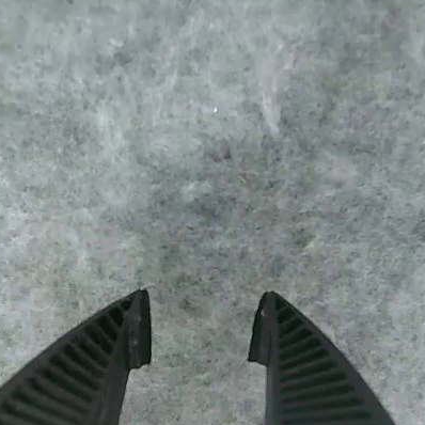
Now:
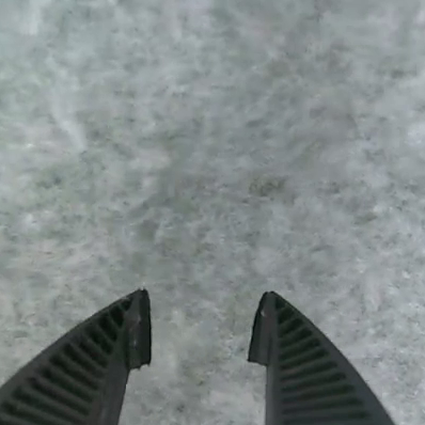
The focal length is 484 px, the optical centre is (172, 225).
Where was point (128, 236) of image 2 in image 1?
[278, 238]
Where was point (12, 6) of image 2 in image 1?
out of view
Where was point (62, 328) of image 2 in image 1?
[178, 310]
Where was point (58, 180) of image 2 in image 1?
[228, 157]
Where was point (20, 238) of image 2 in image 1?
[169, 204]
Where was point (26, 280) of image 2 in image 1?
[159, 249]
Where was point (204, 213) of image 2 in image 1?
[361, 239]
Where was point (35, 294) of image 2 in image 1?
[163, 266]
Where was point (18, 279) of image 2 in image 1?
[152, 245]
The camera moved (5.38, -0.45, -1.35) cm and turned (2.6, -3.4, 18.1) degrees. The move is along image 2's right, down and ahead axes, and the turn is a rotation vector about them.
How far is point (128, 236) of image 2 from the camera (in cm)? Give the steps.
Match in image 1: (278, 238)
Lens distortion: small
Corrected for the turn = (278, 238) rotated by (-2.6, 3.4, -18.1) degrees = (310, 221)
Parallax in x = 310 - 128 = 182 px
Pixels from centre = 310 - 172 = 138 px
Depth = (focal length * move right - pixels from centre * move ahead) / parallax = (484 * 5.38 - 138 * (-1.35)) / 182 = (2603.92 - (-186.3)) / 182 = 2790.22 / 182 = 15.3 cm
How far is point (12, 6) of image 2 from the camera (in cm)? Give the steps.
Match in image 1: out of view, so can't triangulate
Depth: about 14.7 cm
